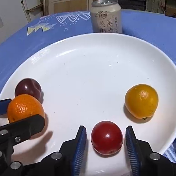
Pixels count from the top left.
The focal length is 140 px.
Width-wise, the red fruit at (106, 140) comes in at 1.1 in.
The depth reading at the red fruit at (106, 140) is 4.5 in.
